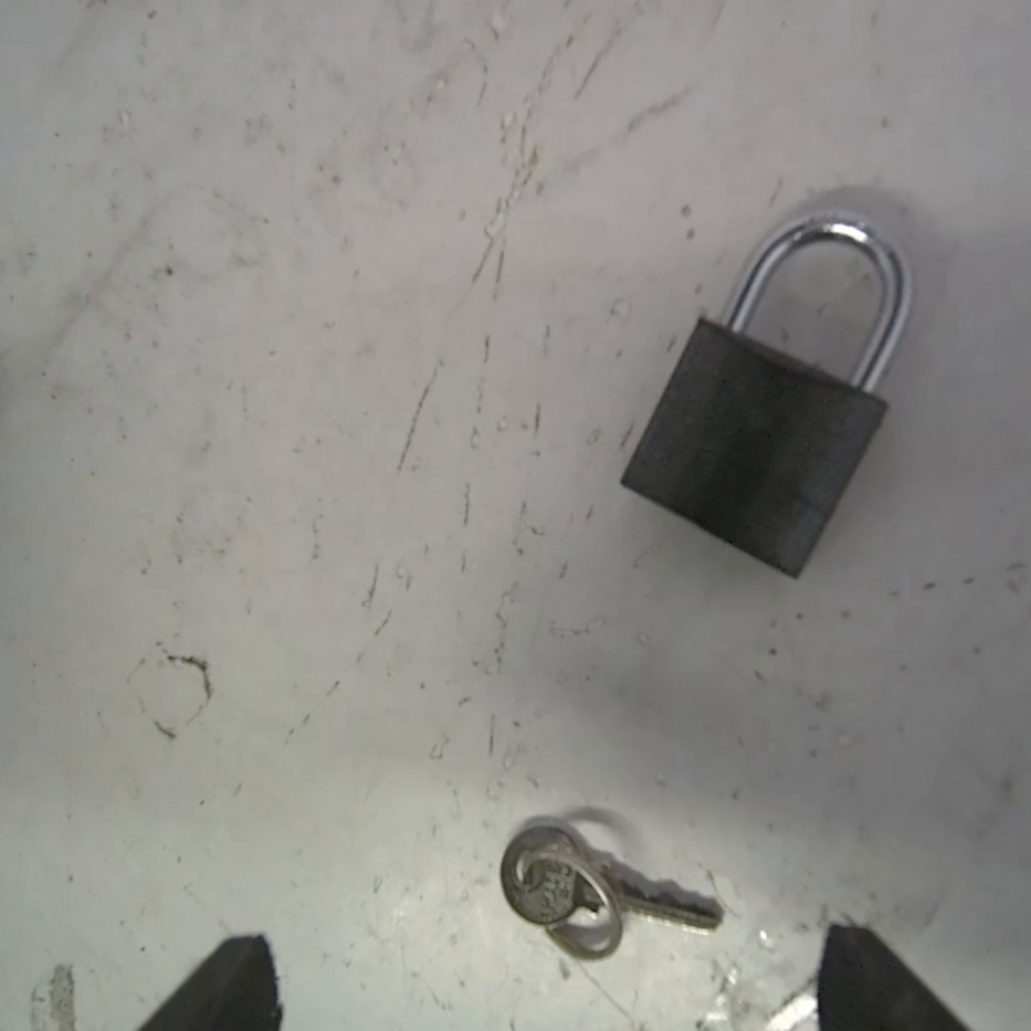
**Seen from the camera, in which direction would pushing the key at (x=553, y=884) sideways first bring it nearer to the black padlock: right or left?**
Right

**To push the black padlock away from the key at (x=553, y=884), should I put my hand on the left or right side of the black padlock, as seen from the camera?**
Left

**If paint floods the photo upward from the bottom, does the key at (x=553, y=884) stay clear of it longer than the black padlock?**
No

